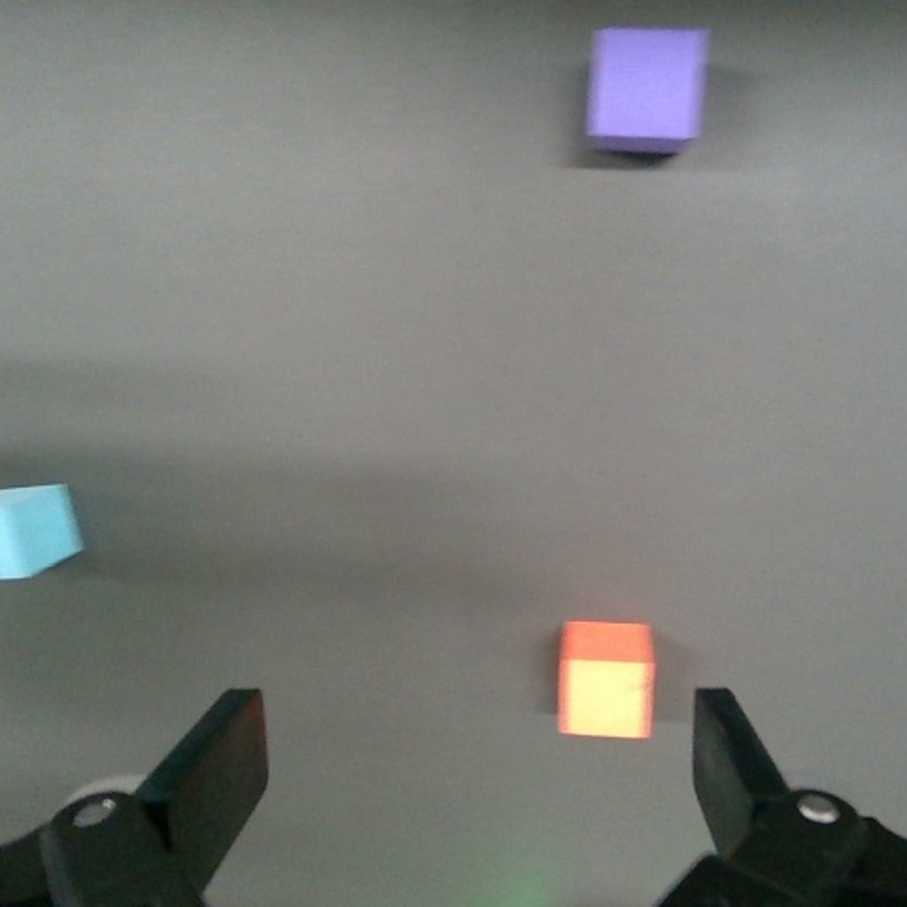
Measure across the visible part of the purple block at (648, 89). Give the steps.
True span ≈ 6.7 cm
Opposite edges: (591, 86), (702, 93)
Span in the image = √((702 − 591)² + (93 − 86)²) = 111 px
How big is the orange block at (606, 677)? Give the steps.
True span ≈ 8.2 cm
Opposite edges: (606, 624), (606, 735)
Span in the image = 735 − 624 = 111 px
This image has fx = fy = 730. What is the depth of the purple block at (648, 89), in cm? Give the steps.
Depth = focal length × true span / span in the image = 730 × 6.7 / 111 = 44.1 cm
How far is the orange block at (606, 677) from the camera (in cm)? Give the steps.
Depth = focal length × true span / span in the image = 730 × 8.2 / 111 = 53.9 cm
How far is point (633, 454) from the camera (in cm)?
54.9
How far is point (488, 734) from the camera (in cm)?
62.3
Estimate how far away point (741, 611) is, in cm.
57.1
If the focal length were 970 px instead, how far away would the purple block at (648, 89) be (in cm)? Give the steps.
Depth = focal length × true span / span in the image = 970 × 6.7 / 111 = 58.5 cm
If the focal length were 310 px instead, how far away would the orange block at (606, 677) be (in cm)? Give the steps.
Depth = focal length × true span / span in the image = 310 × 8.2 / 111 = 22.9 cm
